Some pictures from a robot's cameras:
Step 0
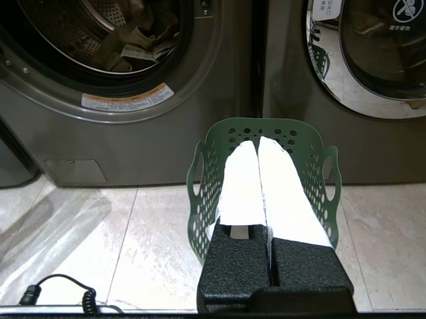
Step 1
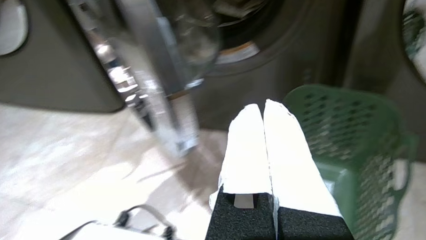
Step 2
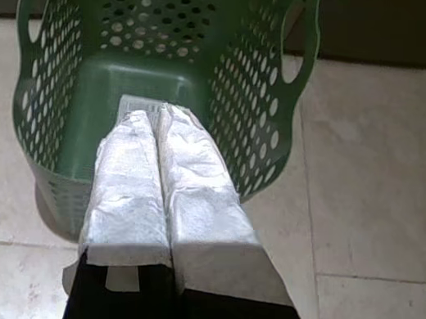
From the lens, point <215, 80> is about eighty-four centimetres away.
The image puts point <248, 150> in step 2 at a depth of sixty-four centimetres.
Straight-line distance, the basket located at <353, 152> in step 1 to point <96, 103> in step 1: ninety-one centimetres.
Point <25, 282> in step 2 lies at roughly seventy centimetres from the camera.
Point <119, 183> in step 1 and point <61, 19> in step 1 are fifty-one centimetres apart.
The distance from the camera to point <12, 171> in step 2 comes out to seventy-five centimetres.
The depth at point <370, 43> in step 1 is sixty-five centimetres.
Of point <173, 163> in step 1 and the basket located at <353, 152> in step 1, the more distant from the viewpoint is point <173, 163> in step 1.
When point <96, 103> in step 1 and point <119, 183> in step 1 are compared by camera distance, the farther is point <96, 103> in step 1.
